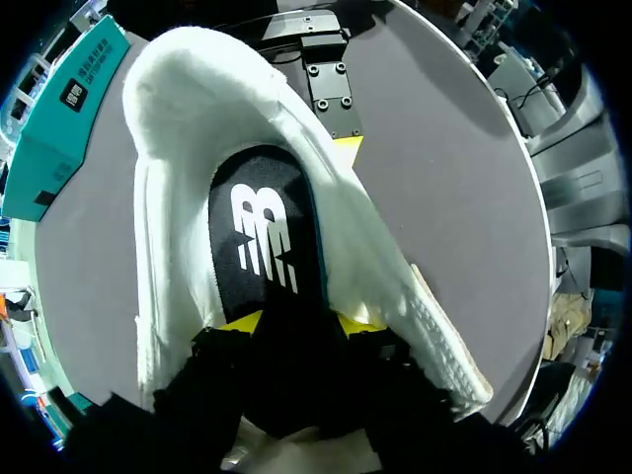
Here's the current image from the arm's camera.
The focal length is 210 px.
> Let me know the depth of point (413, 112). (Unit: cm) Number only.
15.2
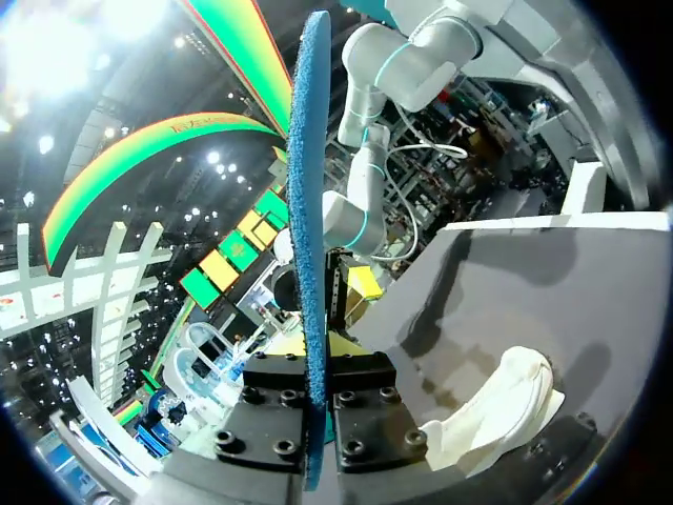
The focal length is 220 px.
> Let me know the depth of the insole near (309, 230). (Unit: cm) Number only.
6.0
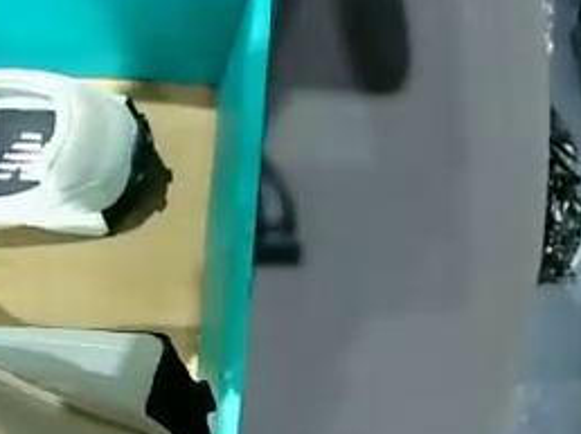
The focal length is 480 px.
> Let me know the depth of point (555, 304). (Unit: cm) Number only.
134.9
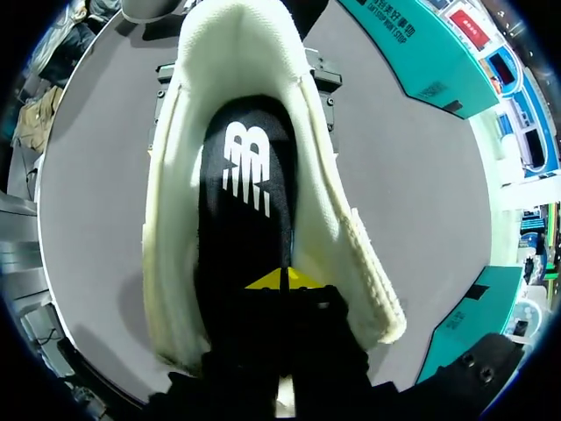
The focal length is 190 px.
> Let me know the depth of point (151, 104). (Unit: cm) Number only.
14.0
